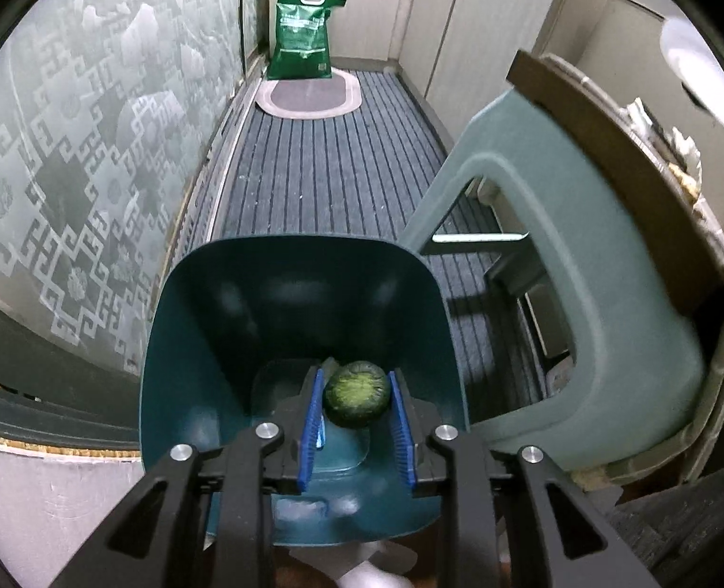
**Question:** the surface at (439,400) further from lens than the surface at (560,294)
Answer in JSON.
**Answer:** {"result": true}

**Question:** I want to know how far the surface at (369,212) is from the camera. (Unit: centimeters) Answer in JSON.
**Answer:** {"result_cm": 63.1}

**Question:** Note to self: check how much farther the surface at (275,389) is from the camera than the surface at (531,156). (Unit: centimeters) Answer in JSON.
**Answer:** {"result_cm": 27.8}

